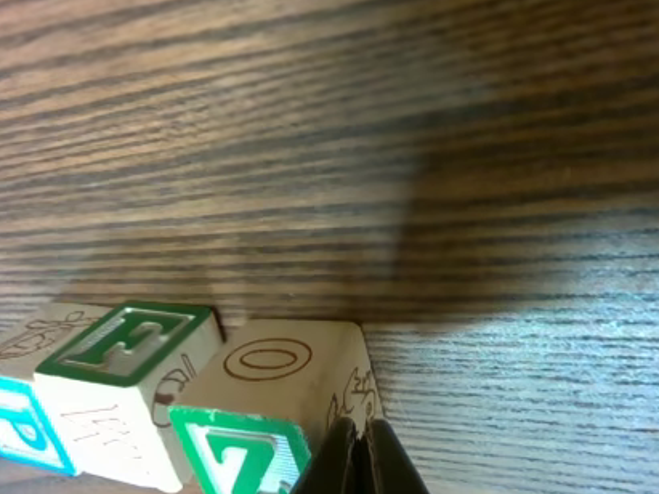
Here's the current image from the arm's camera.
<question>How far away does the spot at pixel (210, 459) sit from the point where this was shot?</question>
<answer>~9.8 centimetres</answer>
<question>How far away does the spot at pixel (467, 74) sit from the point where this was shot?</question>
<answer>~8.1 centimetres</answer>
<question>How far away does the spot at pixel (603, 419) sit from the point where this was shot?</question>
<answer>~9.9 centimetres</answer>
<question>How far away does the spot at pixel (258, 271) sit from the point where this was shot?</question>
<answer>~11.6 centimetres</answer>
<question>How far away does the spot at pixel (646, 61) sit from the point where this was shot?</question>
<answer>~7.1 centimetres</answer>
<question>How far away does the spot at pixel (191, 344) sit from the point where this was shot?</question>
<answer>~11.7 centimetres</answer>
